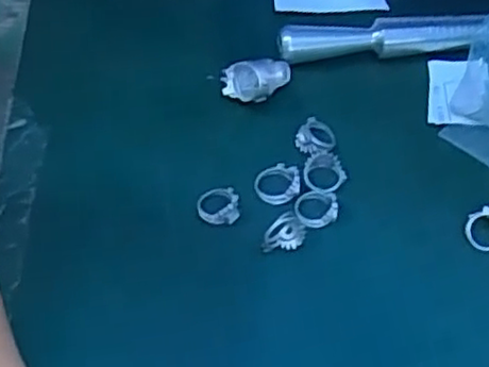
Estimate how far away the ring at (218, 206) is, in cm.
36.2
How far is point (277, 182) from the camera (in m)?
0.367
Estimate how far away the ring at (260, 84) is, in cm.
40.3
